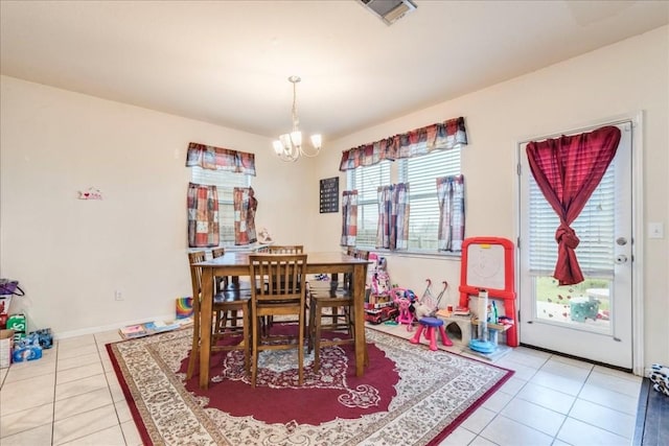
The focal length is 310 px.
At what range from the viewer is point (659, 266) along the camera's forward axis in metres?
2.33

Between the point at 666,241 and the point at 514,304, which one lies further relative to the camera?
the point at 514,304

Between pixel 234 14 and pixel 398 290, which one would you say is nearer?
pixel 234 14

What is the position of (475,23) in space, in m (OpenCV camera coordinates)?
(1.02, -1.45, 2.24)

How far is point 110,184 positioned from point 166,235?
33.4 inches

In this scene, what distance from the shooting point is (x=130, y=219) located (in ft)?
12.1

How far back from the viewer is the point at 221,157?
4371 mm

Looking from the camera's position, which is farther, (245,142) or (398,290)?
(245,142)

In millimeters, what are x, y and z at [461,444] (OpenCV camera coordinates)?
(670, 1169, 1620)

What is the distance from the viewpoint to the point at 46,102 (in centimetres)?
321

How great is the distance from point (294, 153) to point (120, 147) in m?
2.22

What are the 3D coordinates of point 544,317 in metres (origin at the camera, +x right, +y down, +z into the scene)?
(1.98, 0.89, 2.91)

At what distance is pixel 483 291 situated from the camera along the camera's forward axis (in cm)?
292

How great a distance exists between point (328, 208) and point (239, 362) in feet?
10.0

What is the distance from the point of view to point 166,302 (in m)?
3.93

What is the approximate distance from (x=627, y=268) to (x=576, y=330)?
0.67 m

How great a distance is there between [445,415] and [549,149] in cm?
245

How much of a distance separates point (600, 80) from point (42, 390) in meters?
4.95

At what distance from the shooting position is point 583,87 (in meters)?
2.68

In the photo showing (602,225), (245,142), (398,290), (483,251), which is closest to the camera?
(602,225)

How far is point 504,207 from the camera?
10.4 ft

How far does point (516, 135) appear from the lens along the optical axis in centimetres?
307

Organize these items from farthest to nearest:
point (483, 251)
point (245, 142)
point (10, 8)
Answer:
1. point (245, 142)
2. point (483, 251)
3. point (10, 8)
